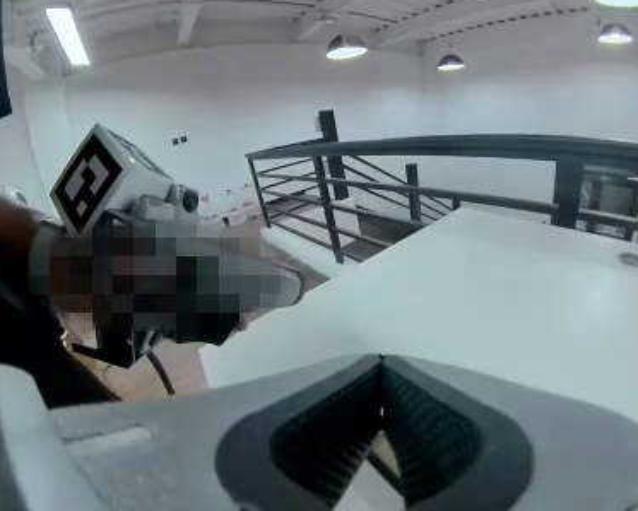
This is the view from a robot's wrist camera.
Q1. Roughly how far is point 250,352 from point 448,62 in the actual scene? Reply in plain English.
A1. Roughly 5.45m in a straight line.

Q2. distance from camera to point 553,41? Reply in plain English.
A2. The depth is 2.33m.

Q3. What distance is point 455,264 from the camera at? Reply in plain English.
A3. Maybe 0.47m.

